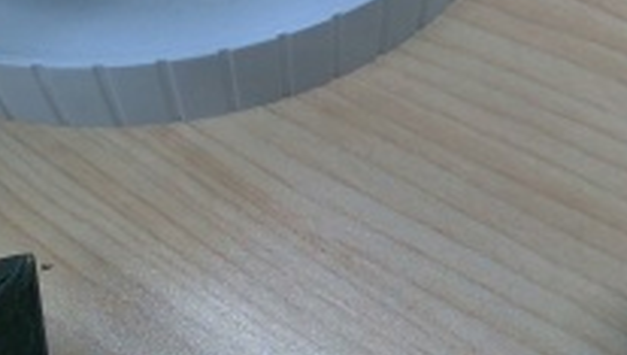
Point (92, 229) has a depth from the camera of 108mm.
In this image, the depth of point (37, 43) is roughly 114mm.
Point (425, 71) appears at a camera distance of 126mm.
